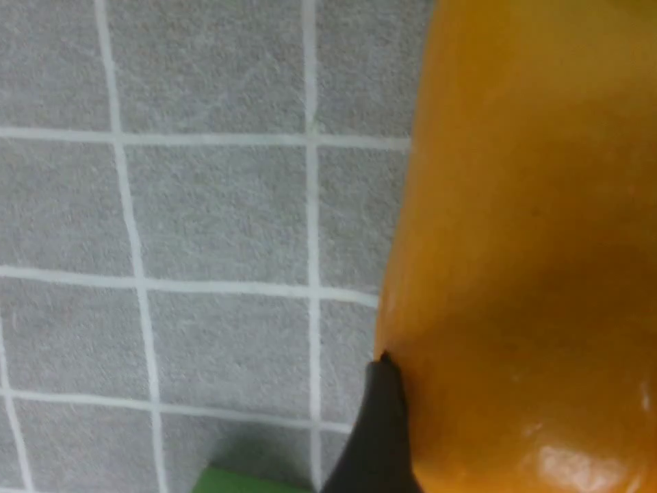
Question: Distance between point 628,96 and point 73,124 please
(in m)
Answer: Around 0.127 m.

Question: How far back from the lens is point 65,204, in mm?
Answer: Around 164 mm.

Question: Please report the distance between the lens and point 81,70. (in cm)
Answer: Around 15.3 cm.

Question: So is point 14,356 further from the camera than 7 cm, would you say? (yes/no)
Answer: Yes.

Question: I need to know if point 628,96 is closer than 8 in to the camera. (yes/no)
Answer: Yes.

